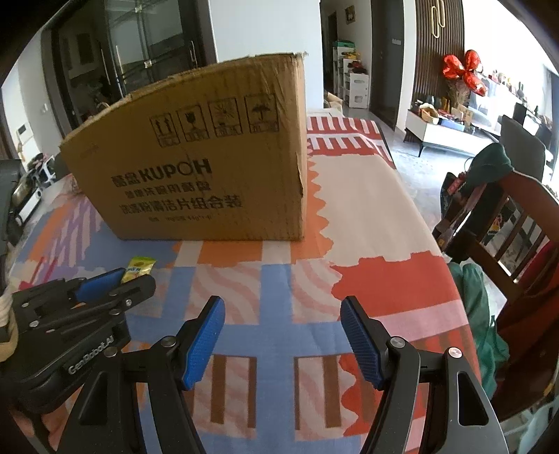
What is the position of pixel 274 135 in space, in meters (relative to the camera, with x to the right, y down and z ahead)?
(-0.005, -0.061, 0.114)

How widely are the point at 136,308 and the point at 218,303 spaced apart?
0.394 ft

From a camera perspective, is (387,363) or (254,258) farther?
(254,258)

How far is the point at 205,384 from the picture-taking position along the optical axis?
121 mm

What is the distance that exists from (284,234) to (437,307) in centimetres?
15.1

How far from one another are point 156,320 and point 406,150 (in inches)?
93.81

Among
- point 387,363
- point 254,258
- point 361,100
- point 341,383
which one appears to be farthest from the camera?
point 361,100

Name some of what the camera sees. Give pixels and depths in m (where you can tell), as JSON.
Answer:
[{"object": "box", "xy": [209, 157], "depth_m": 0.128}, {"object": "candy", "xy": [138, 266], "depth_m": 0.152}, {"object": "wooden chair", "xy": [531, 197]}]

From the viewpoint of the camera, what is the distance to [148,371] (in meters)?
0.05

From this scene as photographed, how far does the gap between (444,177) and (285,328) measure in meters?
2.10

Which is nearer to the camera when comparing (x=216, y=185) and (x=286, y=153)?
(x=286, y=153)

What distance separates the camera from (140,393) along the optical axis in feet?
0.36

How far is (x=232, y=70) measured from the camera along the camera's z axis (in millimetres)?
83

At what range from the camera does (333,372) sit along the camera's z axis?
12.2 centimetres

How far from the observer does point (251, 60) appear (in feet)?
0.26

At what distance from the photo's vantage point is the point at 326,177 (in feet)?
0.86

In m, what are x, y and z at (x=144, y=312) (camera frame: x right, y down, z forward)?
(-0.125, 0.065, 0.159)

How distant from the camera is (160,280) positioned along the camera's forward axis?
181 millimetres
